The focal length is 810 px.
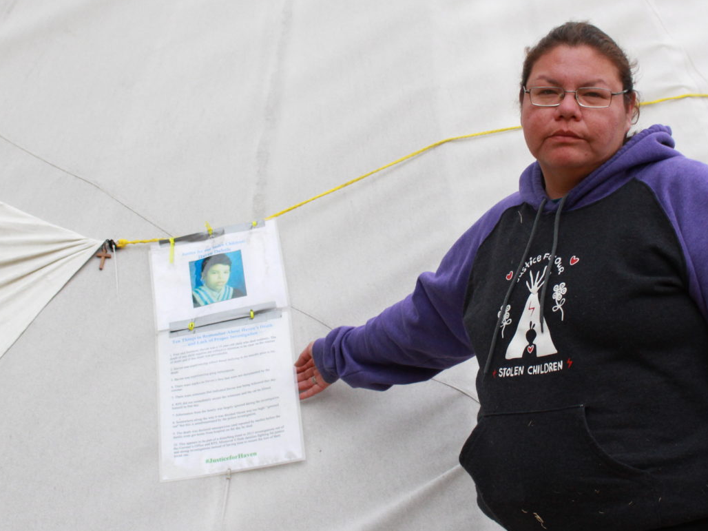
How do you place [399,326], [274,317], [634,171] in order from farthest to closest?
1. [274,317]
2. [399,326]
3. [634,171]

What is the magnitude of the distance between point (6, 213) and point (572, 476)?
1.72 metres

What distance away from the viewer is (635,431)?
1.15 meters

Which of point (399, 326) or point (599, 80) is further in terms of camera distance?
point (399, 326)

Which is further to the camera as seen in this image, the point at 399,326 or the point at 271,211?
the point at 271,211

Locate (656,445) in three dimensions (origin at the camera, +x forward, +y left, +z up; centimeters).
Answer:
(114, -43, -26)

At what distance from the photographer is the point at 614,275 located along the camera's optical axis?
119cm

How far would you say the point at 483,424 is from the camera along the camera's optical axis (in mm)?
1341

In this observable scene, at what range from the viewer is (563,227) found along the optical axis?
1319mm

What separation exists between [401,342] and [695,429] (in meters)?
0.70

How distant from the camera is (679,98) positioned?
85.9 inches

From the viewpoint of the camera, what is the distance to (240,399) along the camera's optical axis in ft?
6.46

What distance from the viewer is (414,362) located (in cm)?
178

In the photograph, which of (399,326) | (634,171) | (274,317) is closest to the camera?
(634,171)

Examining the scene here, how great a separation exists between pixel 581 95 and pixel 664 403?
20.3 inches

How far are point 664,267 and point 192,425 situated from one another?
47.6 inches

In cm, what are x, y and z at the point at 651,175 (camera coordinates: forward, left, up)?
(126, -47, 14)

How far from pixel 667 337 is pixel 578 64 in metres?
0.48

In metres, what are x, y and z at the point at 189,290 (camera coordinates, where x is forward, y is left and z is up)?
(2.08, 0.42, -0.06)

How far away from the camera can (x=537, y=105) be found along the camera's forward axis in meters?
1.35

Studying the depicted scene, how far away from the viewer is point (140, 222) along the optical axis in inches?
86.7

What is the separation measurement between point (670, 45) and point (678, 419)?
147 cm
